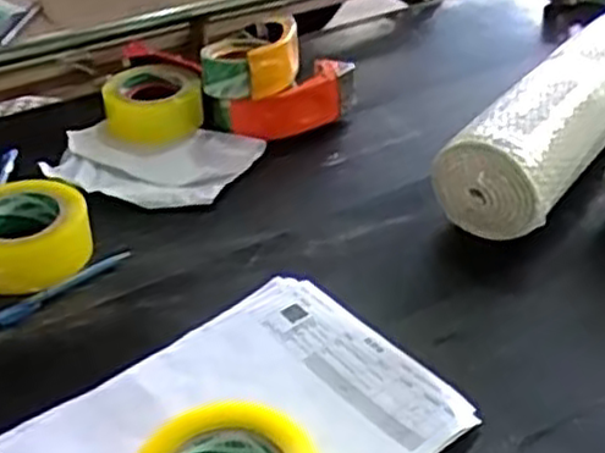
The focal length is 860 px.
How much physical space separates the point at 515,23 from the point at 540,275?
1.913 ft

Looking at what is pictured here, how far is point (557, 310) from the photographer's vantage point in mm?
785

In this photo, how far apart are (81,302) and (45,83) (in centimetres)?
44.5

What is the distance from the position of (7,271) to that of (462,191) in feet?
1.417

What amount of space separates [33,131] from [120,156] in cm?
13.7

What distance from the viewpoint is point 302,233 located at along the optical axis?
865 mm

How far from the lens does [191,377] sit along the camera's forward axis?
27.58 inches

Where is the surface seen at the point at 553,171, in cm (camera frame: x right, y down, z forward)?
(24.6, -5.4, 84.1)

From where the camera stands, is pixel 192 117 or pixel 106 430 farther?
pixel 192 117

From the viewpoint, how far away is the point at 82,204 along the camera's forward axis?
83.0 cm

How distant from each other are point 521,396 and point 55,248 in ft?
1.414

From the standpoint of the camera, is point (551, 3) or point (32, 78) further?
point (551, 3)

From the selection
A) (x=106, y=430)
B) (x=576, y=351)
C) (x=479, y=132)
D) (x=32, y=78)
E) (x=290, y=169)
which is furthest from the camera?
(x=32, y=78)

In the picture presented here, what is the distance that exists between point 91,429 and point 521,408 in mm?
335

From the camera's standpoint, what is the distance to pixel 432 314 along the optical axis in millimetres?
766

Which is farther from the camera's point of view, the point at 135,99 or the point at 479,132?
the point at 135,99

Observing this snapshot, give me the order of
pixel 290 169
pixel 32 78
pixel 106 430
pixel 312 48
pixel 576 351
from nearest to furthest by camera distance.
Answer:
pixel 106 430 → pixel 576 351 → pixel 290 169 → pixel 32 78 → pixel 312 48

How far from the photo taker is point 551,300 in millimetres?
795

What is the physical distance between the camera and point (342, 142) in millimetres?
1003

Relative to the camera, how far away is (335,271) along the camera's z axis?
0.807 m

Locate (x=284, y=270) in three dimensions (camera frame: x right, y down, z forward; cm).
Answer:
(-1.7, 4.1, 80.9)

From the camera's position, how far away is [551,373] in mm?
713

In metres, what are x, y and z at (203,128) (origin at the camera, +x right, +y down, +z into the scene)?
(-0.118, -0.117, 1.015)
